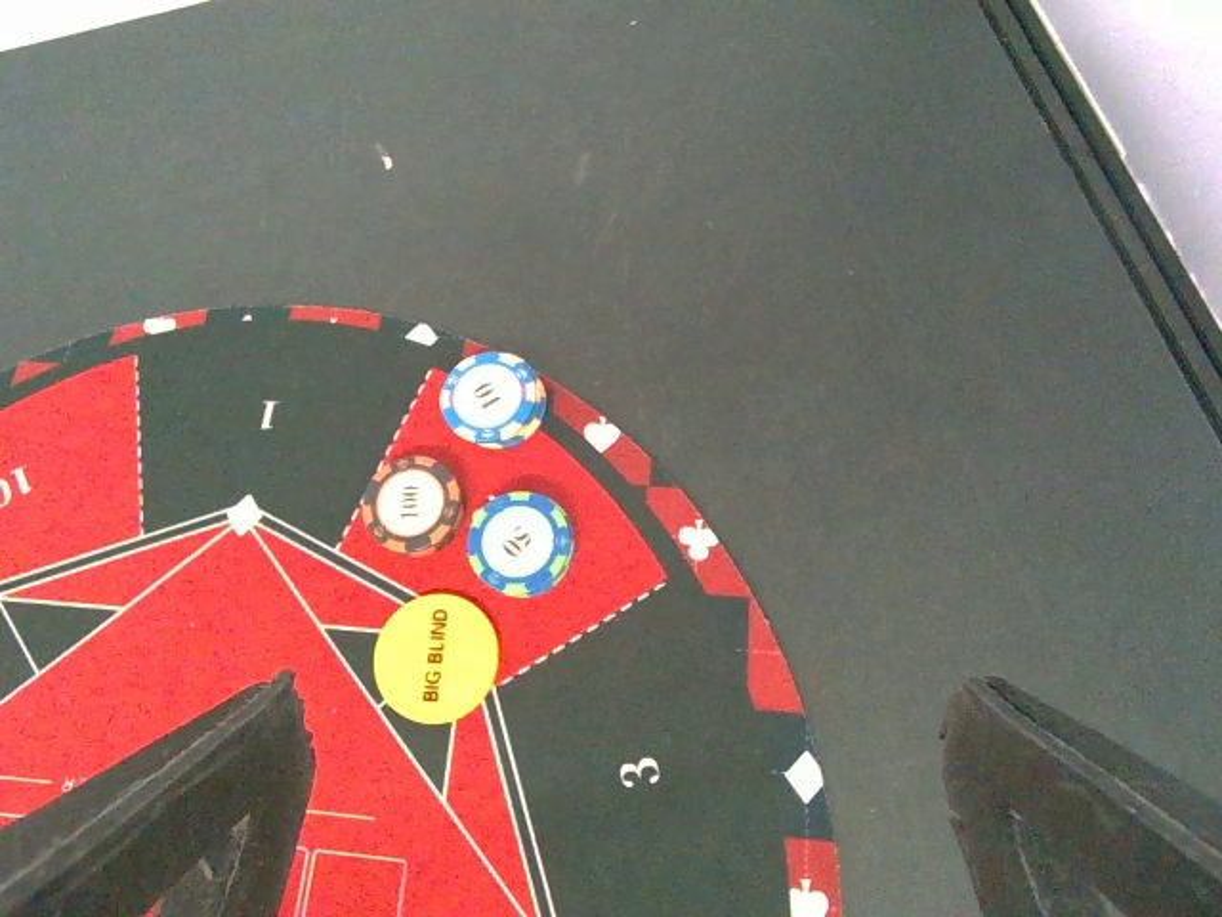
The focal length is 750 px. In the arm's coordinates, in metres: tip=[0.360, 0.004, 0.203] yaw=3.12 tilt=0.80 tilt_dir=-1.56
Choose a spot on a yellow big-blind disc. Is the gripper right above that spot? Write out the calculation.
Yellow big-blind disc: at (440, 648)
Where the gripper would land: (644, 727)
Offset right in the picture: about -0.078 m
Offset up in the picture: about 0.028 m
Picture right, in the arm's axes = (cos(yaw), sin(yaw)) = (cos(3.12), sin(3.12)) = (-1.000, 0.022)
Picture up, in the arm's axes = (-sin(yaw), cos(yaw)) = (-0.022, -1.000)
Move = offset right * picture right + offset up * picture up = -0.078 * (-1.000, 0.022) + 0.028 * (-0.022, -1.000) = (0.077, -0.030) m
New position = tip + move = (0.360, 0.004) + (0.077, -0.030) = (0.437, -0.026) m
Distance to move = sqrt(0.077^2 + (-0.030)^2) = 0.083 m
Lined up (within 0.02 m)? 0.083 >= 0.02, so no
